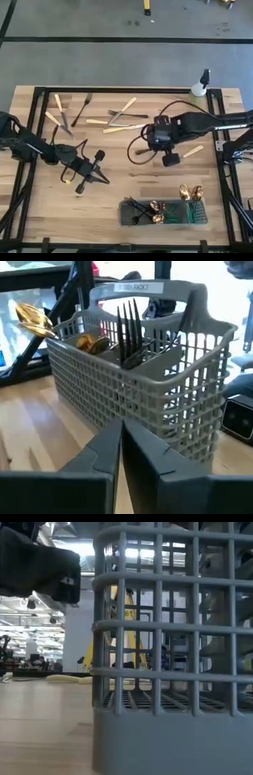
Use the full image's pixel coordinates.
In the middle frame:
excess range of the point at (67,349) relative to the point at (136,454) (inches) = 9.4
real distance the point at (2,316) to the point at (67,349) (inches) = 82.6
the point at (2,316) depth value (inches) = 79.0
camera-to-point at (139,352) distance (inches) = 9.2
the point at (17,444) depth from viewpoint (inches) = 12.8
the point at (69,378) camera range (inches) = 14.1
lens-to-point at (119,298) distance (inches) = 13.1
